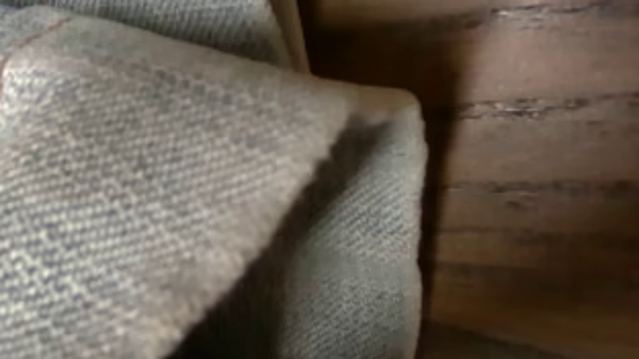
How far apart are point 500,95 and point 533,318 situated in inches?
0.97

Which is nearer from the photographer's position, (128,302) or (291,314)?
(128,302)

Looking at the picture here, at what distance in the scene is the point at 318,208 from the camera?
0.243 feet

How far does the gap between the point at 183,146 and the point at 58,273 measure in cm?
1.7

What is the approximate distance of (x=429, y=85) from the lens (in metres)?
0.071

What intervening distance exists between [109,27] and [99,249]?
0.024 meters

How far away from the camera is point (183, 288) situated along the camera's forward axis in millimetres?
60

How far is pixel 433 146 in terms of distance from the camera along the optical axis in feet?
0.239

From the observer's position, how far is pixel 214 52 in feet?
0.221

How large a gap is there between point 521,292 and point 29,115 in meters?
0.054

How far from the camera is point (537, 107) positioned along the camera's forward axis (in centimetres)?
6.8

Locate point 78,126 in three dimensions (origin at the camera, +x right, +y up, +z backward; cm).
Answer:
(-2.3, 0.5, -6.2)

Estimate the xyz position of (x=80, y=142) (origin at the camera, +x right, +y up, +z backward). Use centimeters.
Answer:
(-2.3, 0.4, -6.1)

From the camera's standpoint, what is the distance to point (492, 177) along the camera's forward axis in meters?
0.072

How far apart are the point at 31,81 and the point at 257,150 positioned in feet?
0.078

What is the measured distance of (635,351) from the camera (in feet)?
0.238

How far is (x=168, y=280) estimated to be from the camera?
60 millimetres

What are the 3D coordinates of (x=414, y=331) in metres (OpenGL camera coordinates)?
(0.011, -0.018, -0.079)

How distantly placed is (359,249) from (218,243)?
0.78 inches
